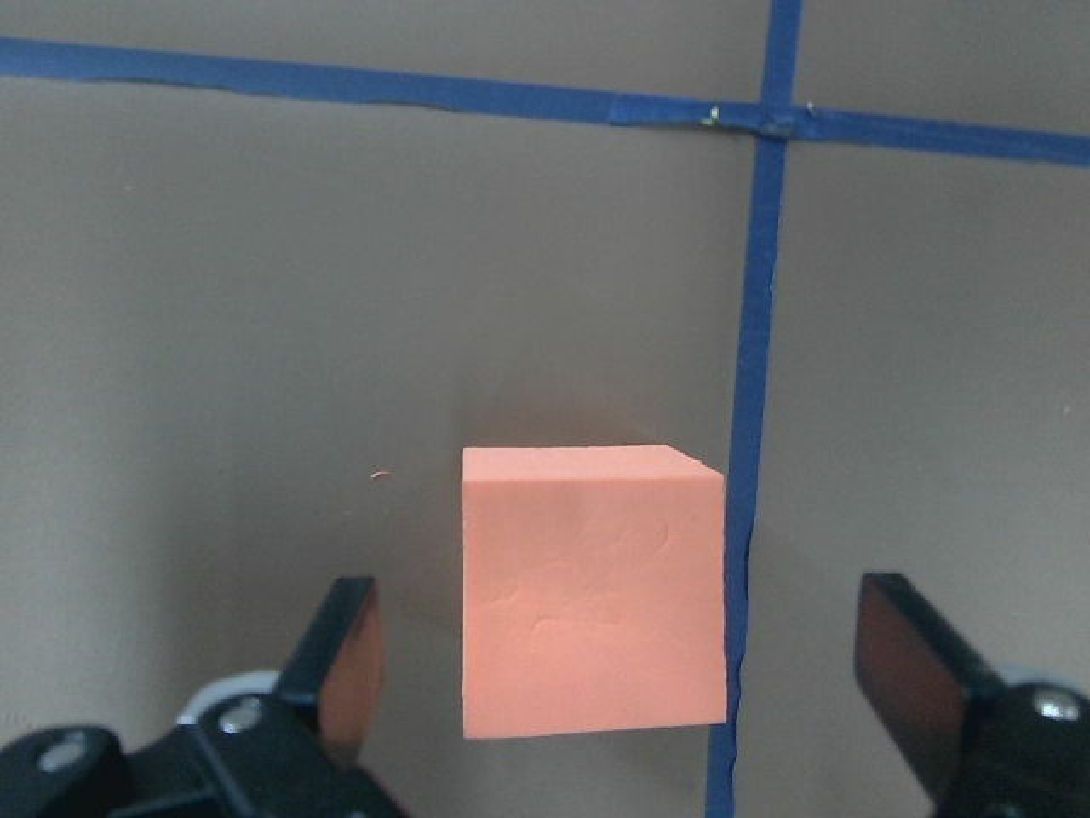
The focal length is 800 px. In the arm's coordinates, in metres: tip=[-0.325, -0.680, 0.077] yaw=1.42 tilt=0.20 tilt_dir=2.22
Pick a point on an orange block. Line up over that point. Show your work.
Orange block: pixel (591, 546)
Where the gripper would land: (597, 569)
Offset right in the picture ≈ -0.001 m
Offset up in the picture ≈ 0.006 m
Picture right, in the arm's axes = (cos(yaw), sin(yaw)) = (cos(1.42), sin(1.42)) = (0.150, 0.989)
Picture up, in the arm's axes = (-sin(yaw), cos(yaw)) = (-0.989, 0.150)
Move = offset right × picture right + offset up × picture up = -0.001 × (0.150, 0.989) + 0.006 × (-0.989, 0.150) = (-0.006, 0.000) m
Target = tip + move = (-0.325, -0.680) + (-0.006, 0.000) = (-0.331, -0.680) m
Length of the move = √((-0.006)² + 0.000²) = 0.006 m
Lined up already (within 0.02 m)? 0.006 < 0.02, so yes
